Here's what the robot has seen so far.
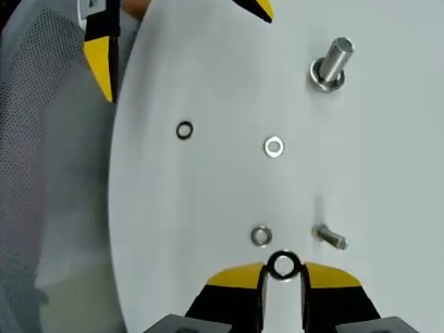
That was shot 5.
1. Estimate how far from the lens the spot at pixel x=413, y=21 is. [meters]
About 0.201 meters
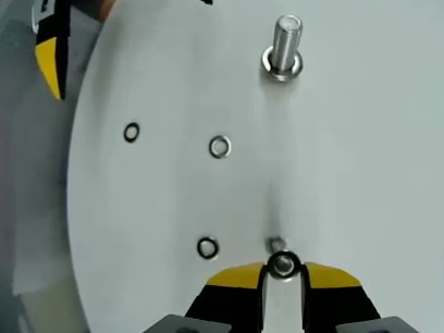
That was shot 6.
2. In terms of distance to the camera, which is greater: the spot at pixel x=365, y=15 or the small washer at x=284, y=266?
The spot at pixel x=365, y=15
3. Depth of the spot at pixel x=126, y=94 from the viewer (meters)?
About 0.216 meters
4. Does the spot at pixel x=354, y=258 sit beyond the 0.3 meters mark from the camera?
No
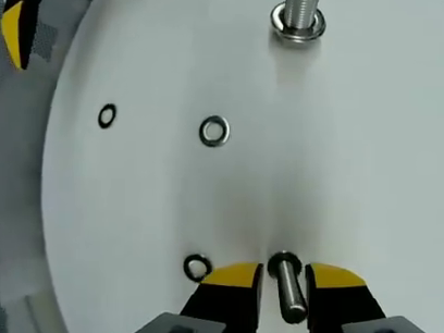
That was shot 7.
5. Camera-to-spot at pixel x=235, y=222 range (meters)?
About 0.130 meters
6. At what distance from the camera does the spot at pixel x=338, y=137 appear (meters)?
About 0.123 meters
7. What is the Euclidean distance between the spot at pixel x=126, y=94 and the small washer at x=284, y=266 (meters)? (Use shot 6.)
About 0.210 meters
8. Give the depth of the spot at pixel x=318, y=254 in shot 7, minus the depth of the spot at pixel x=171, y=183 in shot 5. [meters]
-0.104 meters
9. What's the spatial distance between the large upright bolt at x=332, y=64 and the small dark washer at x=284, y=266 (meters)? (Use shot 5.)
About 0.188 meters
